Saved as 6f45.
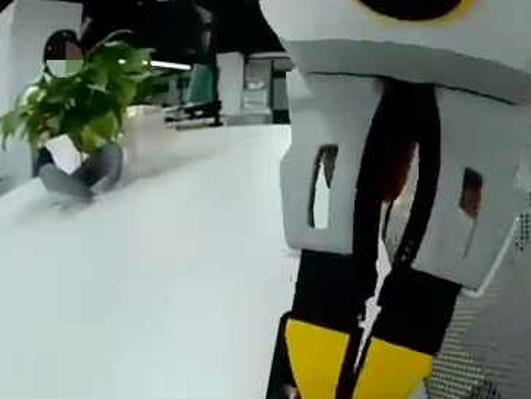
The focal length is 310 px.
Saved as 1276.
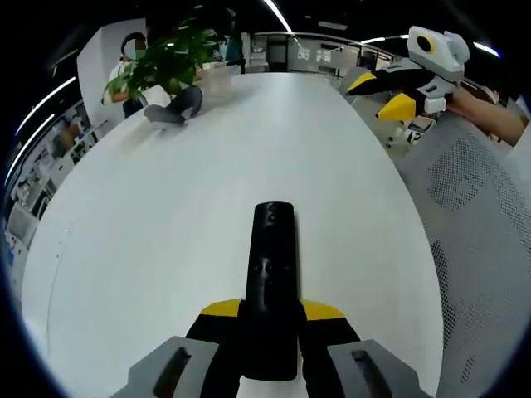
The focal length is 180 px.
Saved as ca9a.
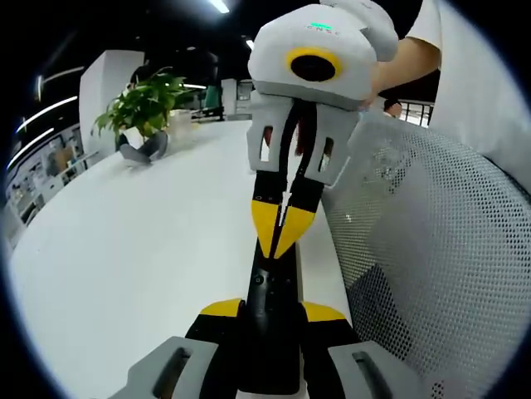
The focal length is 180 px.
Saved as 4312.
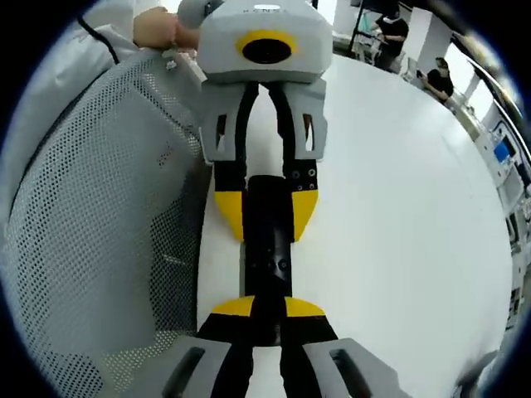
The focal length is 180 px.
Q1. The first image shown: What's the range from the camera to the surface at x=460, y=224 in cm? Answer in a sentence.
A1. Relative to the camera, the surface at x=460, y=224 sits at a depth of 7.4 cm.

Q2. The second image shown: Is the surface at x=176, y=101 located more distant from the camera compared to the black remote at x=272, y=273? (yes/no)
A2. yes

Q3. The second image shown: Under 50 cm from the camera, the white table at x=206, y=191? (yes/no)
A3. yes

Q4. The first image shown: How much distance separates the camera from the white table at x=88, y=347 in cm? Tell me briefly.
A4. The white table at x=88, y=347 sits 16.2 cm from the camera.

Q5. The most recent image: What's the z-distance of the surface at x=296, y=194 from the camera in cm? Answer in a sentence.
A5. The distance from the camera to the surface at x=296, y=194 is 12.1 cm.

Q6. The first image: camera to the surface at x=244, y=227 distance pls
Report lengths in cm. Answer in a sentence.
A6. The surface at x=244, y=227 appears at a camera distance of 32.1 cm.

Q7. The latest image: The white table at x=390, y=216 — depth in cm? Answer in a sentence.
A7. Looking through the camera, the white table at x=390, y=216 is about 16.3 cm away.

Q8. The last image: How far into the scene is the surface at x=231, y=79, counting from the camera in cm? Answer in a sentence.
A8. The z-distance from the camera to the surface at x=231, y=79 is 8.9 cm.

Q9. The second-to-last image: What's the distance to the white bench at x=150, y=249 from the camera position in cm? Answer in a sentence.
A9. From where the picture was taken, the white bench at x=150, y=249 is about 15.9 cm away.

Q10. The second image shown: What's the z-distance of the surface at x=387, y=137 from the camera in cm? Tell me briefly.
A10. The depth of the surface at x=387, y=137 is 189.9 cm.

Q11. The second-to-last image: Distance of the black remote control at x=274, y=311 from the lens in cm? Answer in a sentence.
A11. As far as I can tell, the black remote control at x=274, y=311 is 9.7 cm from the camera.

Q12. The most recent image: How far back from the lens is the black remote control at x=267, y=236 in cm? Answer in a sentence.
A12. The z-distance from the camera to the black remote control at x=267, y=236 is 13.8 cm.

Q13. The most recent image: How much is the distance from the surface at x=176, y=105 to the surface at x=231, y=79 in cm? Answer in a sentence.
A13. The vector from the surface at x=176, y=105 to the surface at x=231, y=79 has a length of 15.6 cm.

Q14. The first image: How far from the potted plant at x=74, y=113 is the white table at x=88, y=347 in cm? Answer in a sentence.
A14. The real-world distance between the white table at x=88, y=347 and the potted plant at x=74, y=113 is approximately 49.0 cm.

